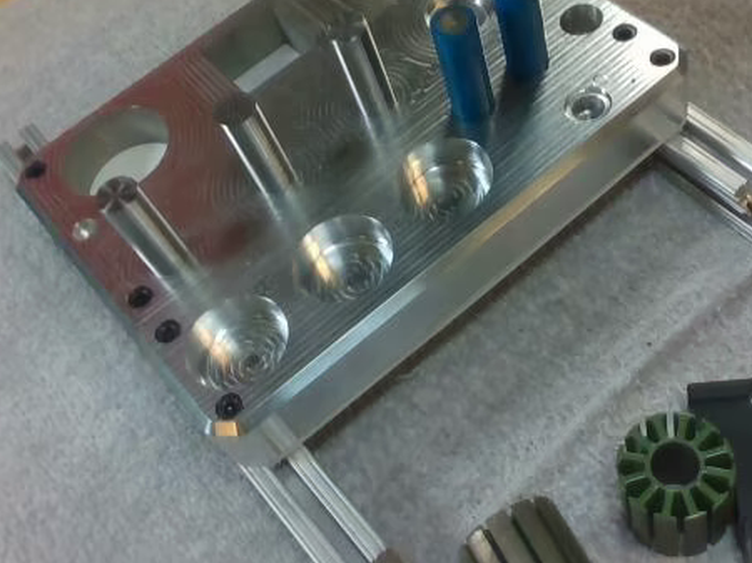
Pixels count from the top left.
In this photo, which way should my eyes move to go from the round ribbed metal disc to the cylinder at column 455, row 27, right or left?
left

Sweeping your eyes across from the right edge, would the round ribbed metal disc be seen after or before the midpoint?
before

